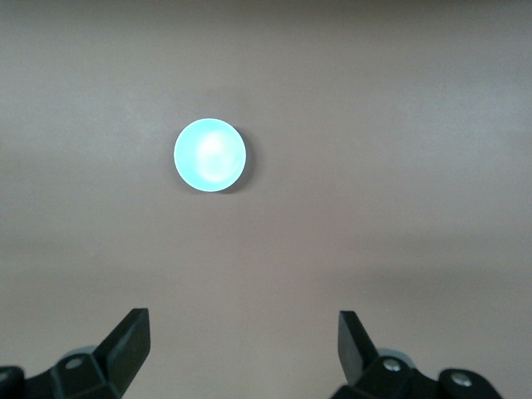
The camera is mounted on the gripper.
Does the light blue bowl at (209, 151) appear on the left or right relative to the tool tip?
left
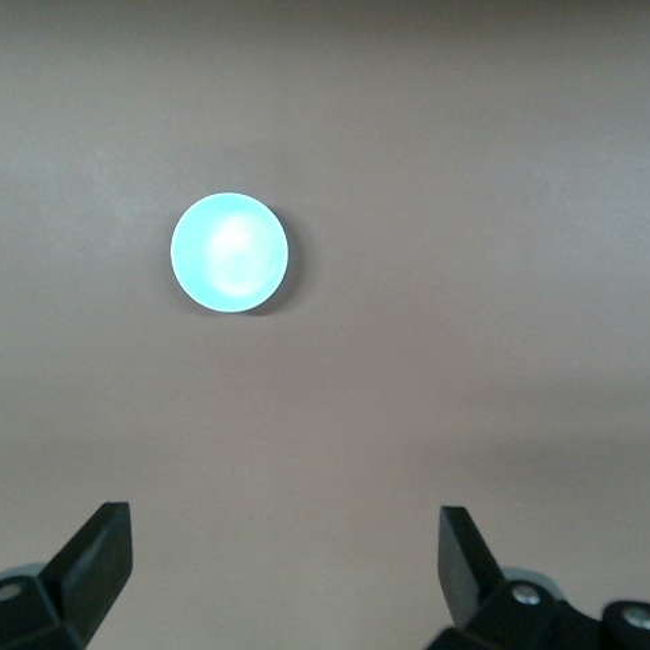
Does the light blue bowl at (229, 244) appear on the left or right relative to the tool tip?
left
